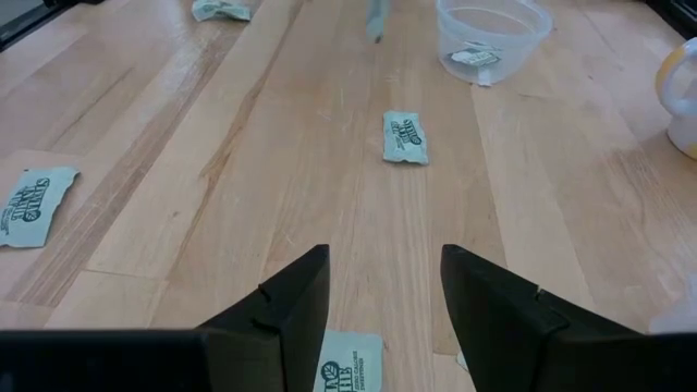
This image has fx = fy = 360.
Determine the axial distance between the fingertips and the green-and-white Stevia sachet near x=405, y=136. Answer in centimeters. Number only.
18.2
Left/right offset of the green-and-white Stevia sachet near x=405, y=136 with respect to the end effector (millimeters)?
right: 33
